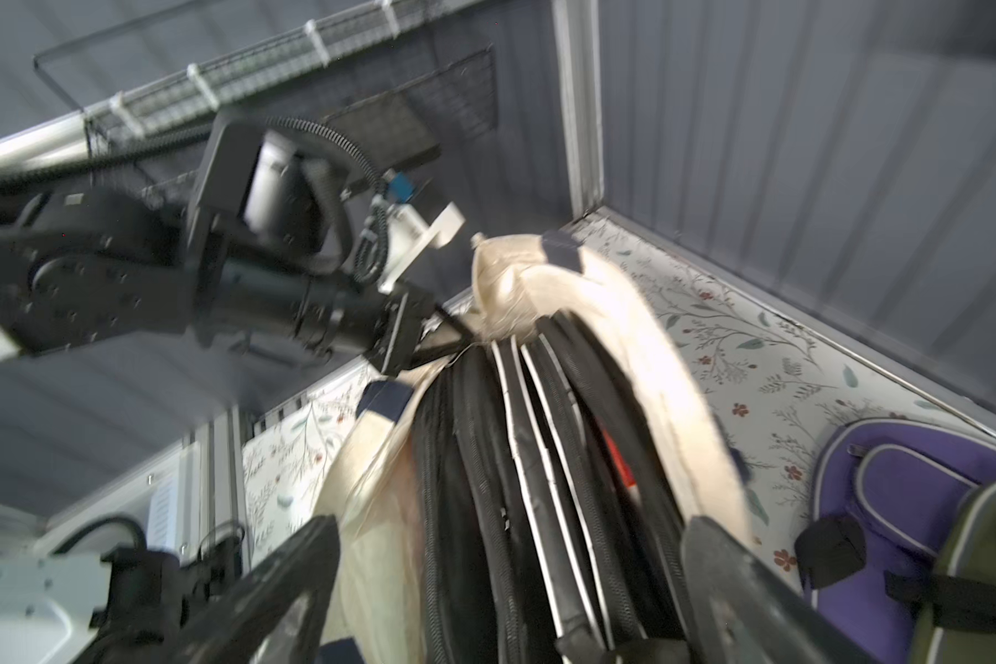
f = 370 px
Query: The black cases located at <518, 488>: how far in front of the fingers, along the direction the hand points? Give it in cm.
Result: I'd say 12.9 cm.
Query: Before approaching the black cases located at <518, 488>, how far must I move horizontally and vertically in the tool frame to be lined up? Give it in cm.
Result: The gripper should go 0.1 cm to the left and 12.9 cm down.
